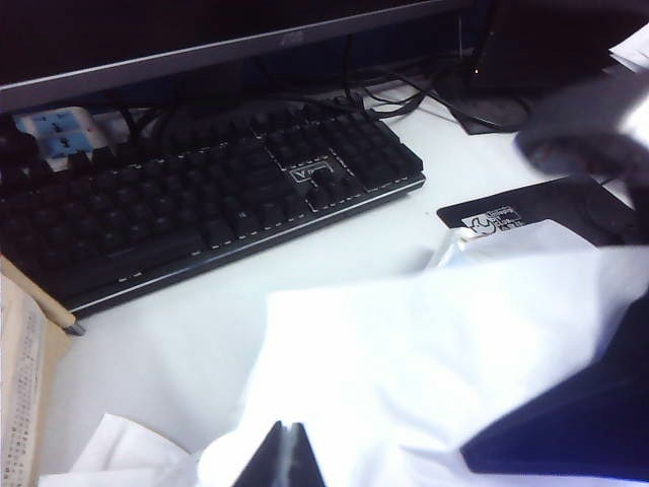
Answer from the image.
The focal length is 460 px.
lens-to-black keyboard seen at (x=204, y=203) distance	37.8 centimeters
the spot at pixel (x=367, y=42) camera range	62.1 centimeters
estimated depth of the spot at pixel (x=615, y=212)	53.5 centimeters
